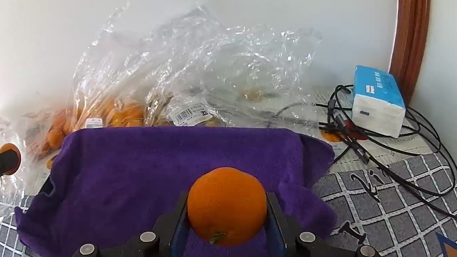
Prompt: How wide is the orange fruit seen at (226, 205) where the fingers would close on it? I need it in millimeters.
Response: roughly 38 mm

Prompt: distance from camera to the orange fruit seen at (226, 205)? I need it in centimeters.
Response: roughly 9.0 cm

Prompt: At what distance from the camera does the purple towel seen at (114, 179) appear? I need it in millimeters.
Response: roughly 243 mm

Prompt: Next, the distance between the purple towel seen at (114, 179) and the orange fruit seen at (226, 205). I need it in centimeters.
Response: roughly 21.4 cm

